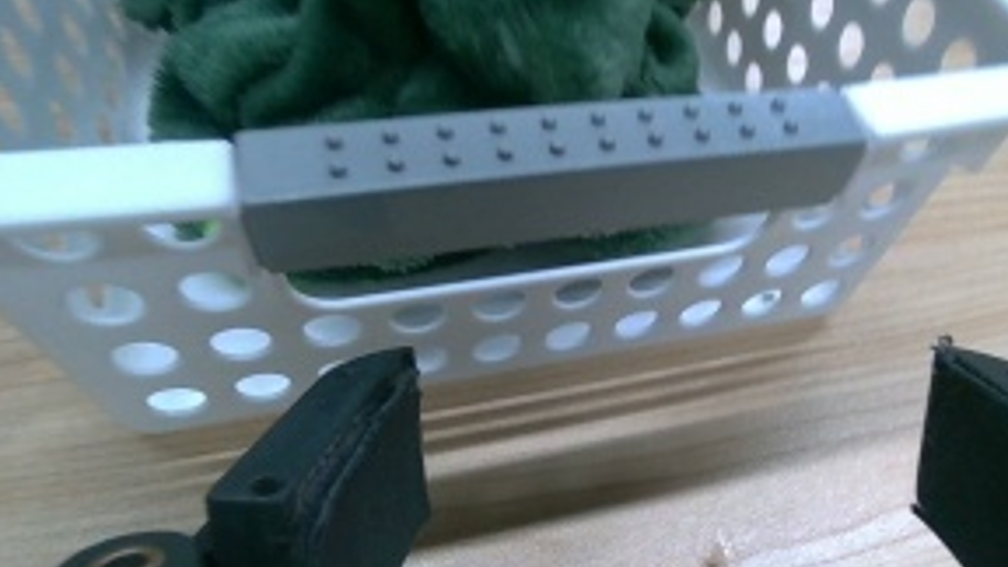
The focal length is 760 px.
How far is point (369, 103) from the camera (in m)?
0.148
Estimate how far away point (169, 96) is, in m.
0.162
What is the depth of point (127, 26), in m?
0.190
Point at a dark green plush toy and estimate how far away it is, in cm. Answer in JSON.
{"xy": [330, 26], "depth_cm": 14.1}
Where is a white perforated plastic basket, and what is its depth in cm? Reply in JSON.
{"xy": [19, 197], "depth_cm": 8.1}
